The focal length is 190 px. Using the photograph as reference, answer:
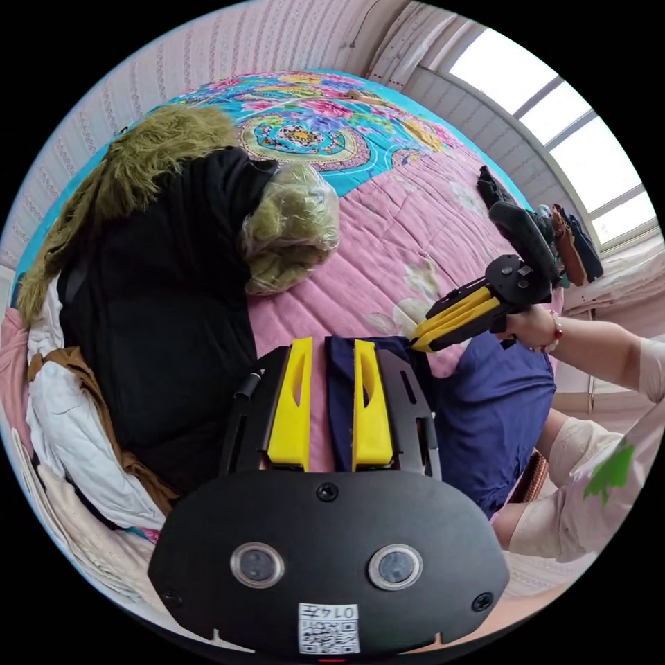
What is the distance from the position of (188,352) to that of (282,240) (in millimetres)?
133

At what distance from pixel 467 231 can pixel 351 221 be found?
298 millimetres

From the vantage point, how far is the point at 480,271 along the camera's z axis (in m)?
0.340

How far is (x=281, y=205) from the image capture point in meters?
0.146

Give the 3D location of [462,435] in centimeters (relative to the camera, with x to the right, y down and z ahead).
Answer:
(21.0, 15.9, 26.1)

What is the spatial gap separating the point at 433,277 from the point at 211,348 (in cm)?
32.8

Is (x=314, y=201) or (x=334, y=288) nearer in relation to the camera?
(x=314, y=201)

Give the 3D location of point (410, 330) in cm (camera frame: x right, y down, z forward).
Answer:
(10.5, -1.3, 26.3)

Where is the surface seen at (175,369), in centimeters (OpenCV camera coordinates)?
(-14.0, 2.6, 13.4)

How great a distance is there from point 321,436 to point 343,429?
28 millimetres

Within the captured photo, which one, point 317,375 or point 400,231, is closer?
point 317,375

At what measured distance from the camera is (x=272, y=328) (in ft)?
0.730

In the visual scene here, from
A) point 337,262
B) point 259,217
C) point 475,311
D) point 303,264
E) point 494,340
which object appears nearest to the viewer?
point 259,217

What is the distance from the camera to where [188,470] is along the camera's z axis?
0.128 metres

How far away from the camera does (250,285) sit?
0.628ft

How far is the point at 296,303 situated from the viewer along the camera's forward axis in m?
0.235

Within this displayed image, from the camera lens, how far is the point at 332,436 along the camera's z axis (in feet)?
0.711

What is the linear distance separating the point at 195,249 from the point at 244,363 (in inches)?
4.68

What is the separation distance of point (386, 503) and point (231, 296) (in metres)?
0.205

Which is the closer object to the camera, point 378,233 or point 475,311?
point 475,311

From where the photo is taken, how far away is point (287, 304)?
0.760 feet

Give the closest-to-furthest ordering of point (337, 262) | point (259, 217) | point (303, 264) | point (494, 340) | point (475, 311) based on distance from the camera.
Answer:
point (259, 217), point (475, 311), point (303, 264), point (337, 262), point (494, 340)

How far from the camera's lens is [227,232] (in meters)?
0.147
